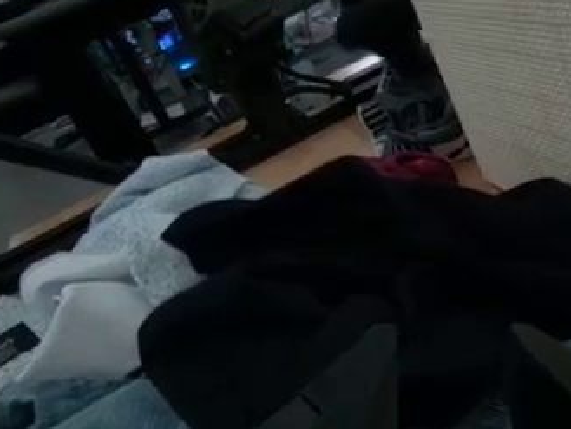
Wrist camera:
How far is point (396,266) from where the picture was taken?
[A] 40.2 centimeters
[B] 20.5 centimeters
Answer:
[B]
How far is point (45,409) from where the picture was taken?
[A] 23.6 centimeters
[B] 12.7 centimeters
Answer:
[A]
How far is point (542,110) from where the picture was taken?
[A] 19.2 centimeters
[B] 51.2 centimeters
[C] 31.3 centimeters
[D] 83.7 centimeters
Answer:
[C]
